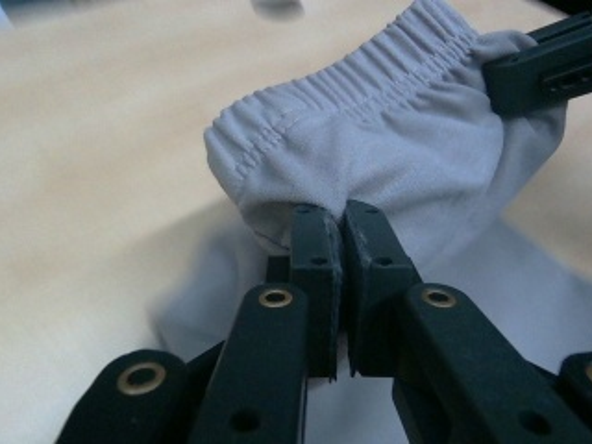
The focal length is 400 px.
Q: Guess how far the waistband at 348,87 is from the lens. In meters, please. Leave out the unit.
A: 0.141
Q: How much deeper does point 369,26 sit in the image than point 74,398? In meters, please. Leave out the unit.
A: 0.205
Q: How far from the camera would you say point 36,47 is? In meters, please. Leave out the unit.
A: 0.313
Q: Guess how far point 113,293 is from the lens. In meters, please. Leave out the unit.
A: 0.196
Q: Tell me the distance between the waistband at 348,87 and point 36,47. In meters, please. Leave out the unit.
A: 0.296
